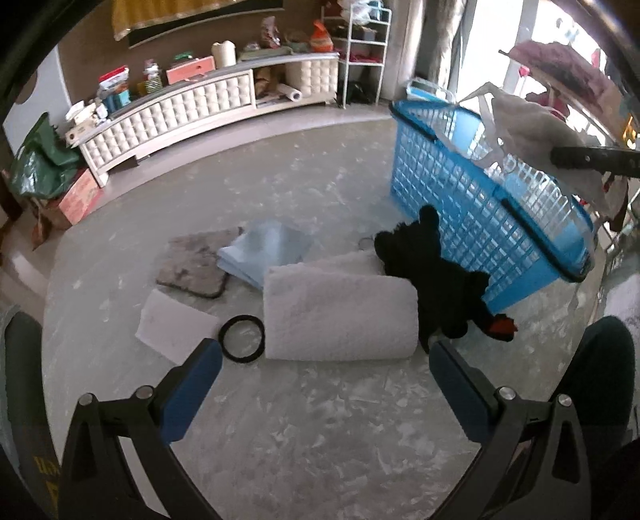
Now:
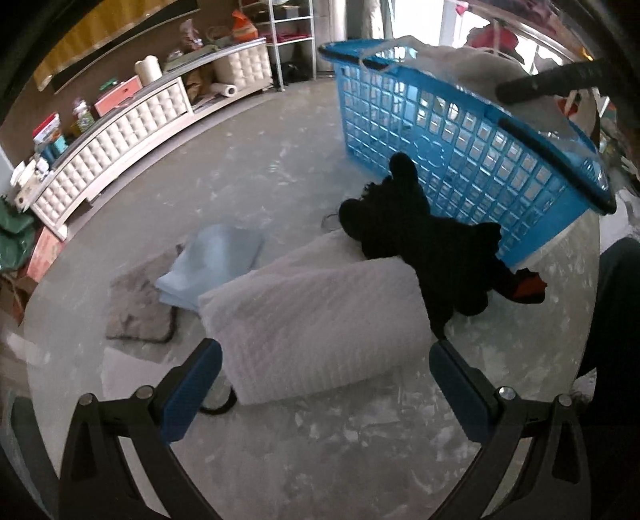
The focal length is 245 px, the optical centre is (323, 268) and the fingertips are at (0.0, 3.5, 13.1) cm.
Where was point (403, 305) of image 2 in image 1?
[403, 313]
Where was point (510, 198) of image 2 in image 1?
[500, 257]
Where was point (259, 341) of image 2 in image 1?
[299, 309]
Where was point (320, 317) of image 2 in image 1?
[343, 305]
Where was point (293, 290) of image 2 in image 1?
[329, 282]
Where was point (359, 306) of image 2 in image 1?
[372, 305]
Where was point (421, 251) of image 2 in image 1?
[425, 280]
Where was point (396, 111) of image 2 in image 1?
[434, 173]
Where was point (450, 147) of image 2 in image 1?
[466, 210]
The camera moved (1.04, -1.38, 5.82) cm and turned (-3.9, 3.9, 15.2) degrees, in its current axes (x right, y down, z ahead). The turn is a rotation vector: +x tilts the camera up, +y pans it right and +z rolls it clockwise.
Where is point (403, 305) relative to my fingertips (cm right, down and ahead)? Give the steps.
Same point in image 1: (403, 313)
Lens distortion: small
With the camera's turn undone = (403, 313) rotated by (3.9, -3.9, -15.2) degrees = (391, 276)
Parallax in y = 276 - 305 = -29 px
Pixels from centre = 276 - 268 = 8 px
Depth = (focal length * move down - pixels from centre * move ahead) / parallax = (245 * (-1.38) - 8 * 5.82) / (-29) = (-338.1 - 46.56) / (-29) = -384.66 / (-29) = 13.3 cm
Right of the camera ~ 4.5 cm
Down from the camera ~ 2.1 cm
From the fingertips = (right, down, depth) - fingertips = (4.5, 2.1, 13.3) - (0.0, 3.5, 13.1) = (4.5, -1.4, 0.2) cm
Between the fingers? maybe
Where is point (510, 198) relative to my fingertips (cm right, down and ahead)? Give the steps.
Same point in image 1: (500, 257)
Lens distortion: too large to triangulate
Estimated depth ~ 12.9 cm
Right of the camera ~ 13.0 cm
Down from the camera ~ -4.9 cm
From the fingertips = (right, down, depth) - fingertips = (13.0, -4.9, 12.9) - (0.0, 3.5, 13.1) = (13.0, -8.4, -0.2) cm
Between the fingers? no
